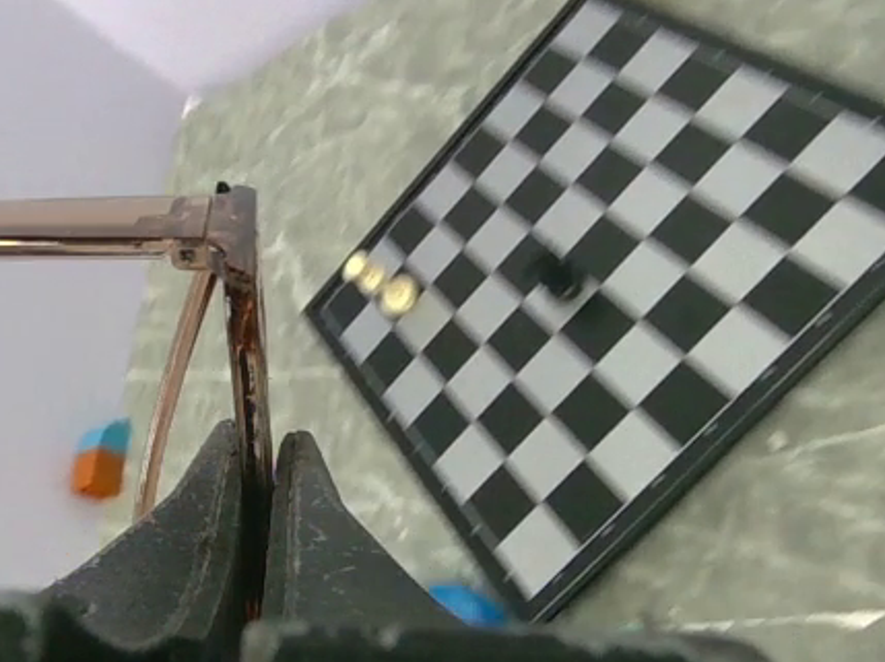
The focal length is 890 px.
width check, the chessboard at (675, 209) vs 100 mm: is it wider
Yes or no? yes
